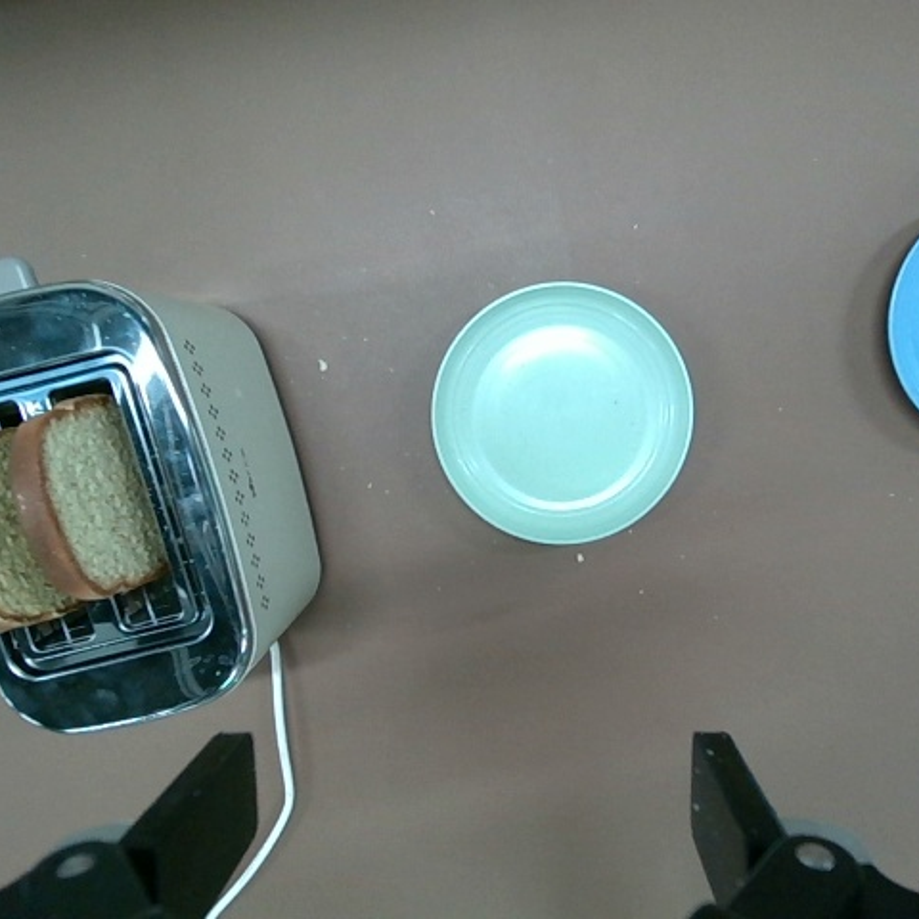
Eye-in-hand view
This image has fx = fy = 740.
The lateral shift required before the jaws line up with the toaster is 8 inches left.
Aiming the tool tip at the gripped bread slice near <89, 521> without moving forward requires 8 inches left and 1 inch up.
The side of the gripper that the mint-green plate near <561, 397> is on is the right.
